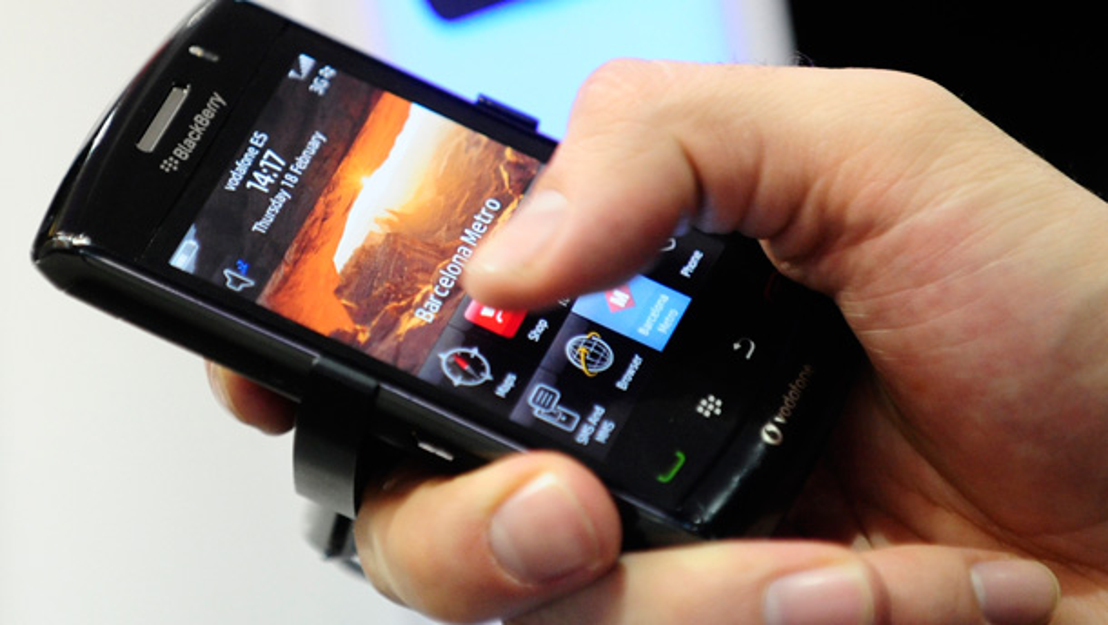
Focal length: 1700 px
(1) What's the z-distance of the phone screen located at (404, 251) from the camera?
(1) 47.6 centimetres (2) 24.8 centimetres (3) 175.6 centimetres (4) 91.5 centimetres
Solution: 2
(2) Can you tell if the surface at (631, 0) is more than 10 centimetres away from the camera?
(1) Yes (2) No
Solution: 1
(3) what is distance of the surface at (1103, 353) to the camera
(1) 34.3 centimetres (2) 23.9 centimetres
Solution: 2
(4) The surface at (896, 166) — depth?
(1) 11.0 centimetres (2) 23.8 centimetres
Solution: 2
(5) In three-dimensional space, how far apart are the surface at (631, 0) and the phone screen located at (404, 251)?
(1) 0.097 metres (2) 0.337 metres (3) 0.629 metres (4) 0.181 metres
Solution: 1
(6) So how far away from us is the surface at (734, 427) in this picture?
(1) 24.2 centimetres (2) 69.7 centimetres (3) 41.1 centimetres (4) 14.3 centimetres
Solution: 1
